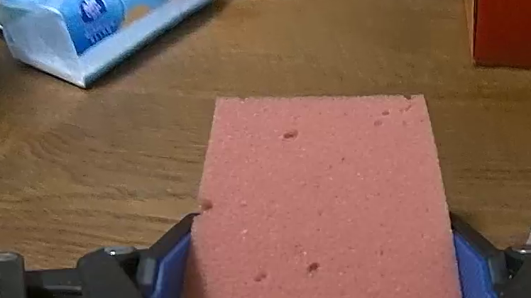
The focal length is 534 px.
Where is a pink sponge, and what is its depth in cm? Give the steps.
Location: (324, 225)
Opposite edges: (193, 236), (451, 241)
Size in pixels = √((451 − 193)² + (241 − 236)²) = 258 px
Actual size ≈ 6.5 cm
Distance from the camera = focal length × actual size / size in pixels = 534 × 6.5 / 258 = 13.5 cm
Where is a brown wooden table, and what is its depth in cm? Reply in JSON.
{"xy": [58, 161], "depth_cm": 25.6}
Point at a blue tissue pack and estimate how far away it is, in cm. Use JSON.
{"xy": [108, 5], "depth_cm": 31.2}
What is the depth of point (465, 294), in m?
0.114
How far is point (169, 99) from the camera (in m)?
0.301
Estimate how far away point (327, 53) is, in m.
0.332
